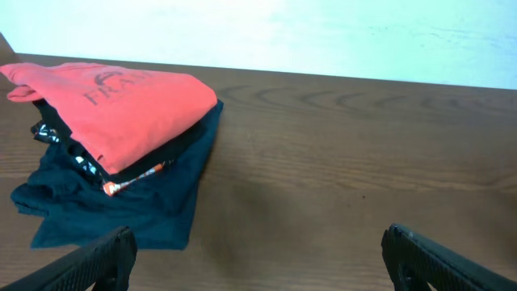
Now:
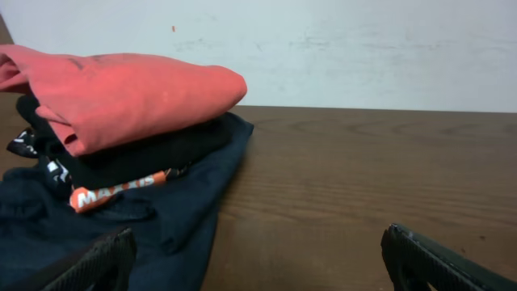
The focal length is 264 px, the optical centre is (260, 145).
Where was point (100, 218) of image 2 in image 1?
[123, 196]
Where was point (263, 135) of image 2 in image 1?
[231, 105]
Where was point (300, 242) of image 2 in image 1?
[251, 201]
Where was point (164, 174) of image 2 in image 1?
[161, 165]
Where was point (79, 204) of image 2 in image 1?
[110, 192]
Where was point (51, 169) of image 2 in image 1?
[79, 161]
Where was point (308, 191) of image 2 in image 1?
[261, 161]
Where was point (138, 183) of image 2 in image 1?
[145, 174]
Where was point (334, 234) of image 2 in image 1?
[273, 195]
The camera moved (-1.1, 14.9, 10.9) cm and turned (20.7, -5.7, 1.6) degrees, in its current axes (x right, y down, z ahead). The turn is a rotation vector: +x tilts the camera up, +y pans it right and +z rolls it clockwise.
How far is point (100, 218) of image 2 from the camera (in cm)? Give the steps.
Match in image 1: (123, 196)
Lens distortion: small
Without the rotation = (123, 196) rotated by (-20.7, 5.7, -1.6) degrees = (140, 306)
Shift in y = 306 − 218 = 88 px
Pixels from centre = 306 − 145 = 161 px
Depth = (focal length × move down − pixels from centre × move ahead) / shift = (264 × 14.9 − 161 × 10.9) / 88 = (3933.6 − 1754.9) / 88 = 2178.7 / 88 = 24.8 cm
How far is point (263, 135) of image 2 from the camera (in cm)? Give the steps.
Match in image 1: (231, 105)
Lens distortion: small
Without the rotation = (231, 105) rotated by (-20.7, 5.7, -1.6) degrees = (258, 202)
Shift in y = 202 − 135 = 67 px
Pixels from centre = 202 − 145 = 57 px
Depth = (focal length × move down − pixels from centre × move ahead) / shift = (264 × 14.9 − 57 × 10.9) / 67 = (3933.6 − 621.3) / 67 = 3312.3 / 67 = 49.4 cm
